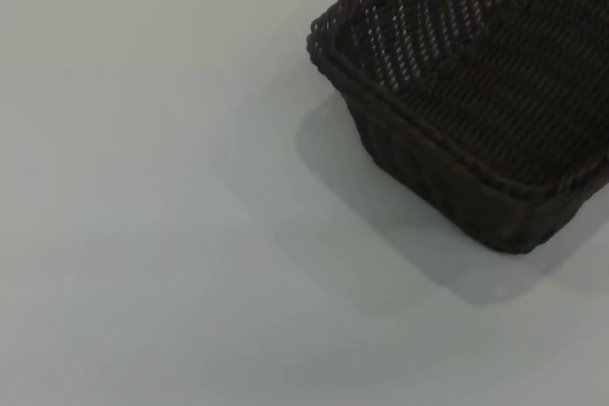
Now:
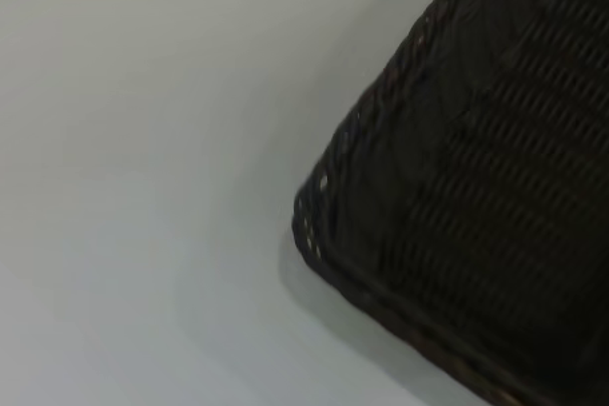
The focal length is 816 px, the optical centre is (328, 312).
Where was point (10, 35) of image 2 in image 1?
out of view
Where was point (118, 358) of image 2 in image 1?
[149, 178]
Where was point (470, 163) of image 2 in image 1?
[468, 80]
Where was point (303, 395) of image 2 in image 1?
[295, 228]
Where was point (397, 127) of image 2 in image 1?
[406, 8]
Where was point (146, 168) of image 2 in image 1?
[208, 56]
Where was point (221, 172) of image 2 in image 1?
[266, 66]
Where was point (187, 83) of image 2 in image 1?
[255, 6]
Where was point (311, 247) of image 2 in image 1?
[318, 49]
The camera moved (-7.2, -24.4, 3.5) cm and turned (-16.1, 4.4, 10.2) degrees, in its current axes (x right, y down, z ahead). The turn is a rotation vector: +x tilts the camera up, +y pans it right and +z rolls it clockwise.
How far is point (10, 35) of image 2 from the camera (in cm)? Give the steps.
Same point in image 1: out of view, so can't triangulate
Depth ≈ 51.4 cm
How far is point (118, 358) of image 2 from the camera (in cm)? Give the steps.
Same point in image 1: (149, 178)
Lens distortion: small
With the camera's turn undone = (149, 178) rotated by (16.1, -4.4, -10.2) degrees = (18, -35)
Parallax in y = -35 − 358 = -393 px
Pixels from centre = -35 − 312 = -347 px
Depth = (focal length × move down − pixels from centre × move ahead) / parallax = (816 × (-24.4) − (-347) × 3.5) / (-393) = (-19910.4 − (-1214.5)) / (-393) = -18695.9 / (-393) = 47.6 cm
